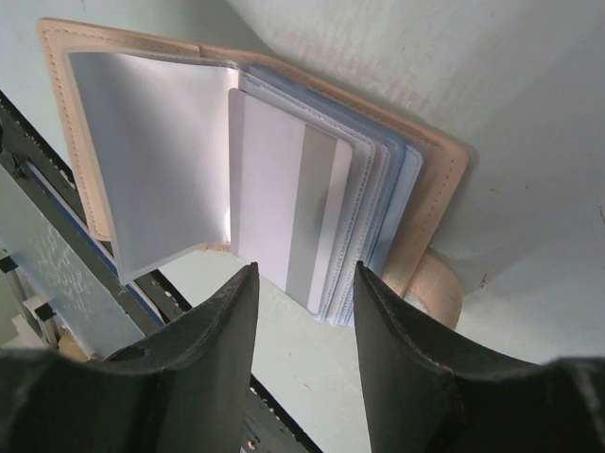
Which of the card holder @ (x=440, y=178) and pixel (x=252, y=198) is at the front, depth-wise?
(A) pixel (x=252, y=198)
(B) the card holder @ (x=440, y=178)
(B)

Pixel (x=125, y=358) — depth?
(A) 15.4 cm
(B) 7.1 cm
(B)

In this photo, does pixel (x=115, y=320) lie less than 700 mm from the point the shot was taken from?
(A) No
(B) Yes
(B)

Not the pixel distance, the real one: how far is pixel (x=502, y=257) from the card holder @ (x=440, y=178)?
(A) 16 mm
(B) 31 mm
(B)

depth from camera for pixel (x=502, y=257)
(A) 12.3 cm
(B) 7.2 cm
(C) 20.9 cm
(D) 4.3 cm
(A)

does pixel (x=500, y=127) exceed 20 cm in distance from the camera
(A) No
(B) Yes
(A)

